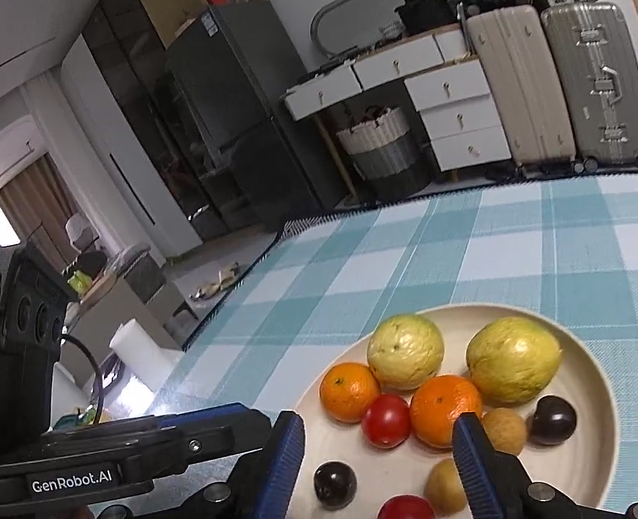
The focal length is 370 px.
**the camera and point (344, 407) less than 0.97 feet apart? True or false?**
true

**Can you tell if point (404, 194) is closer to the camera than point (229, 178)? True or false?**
true

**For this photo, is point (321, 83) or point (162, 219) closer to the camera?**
point (321, 83)

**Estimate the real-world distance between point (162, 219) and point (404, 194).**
7.2 feet

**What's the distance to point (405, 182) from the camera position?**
5.7 feet

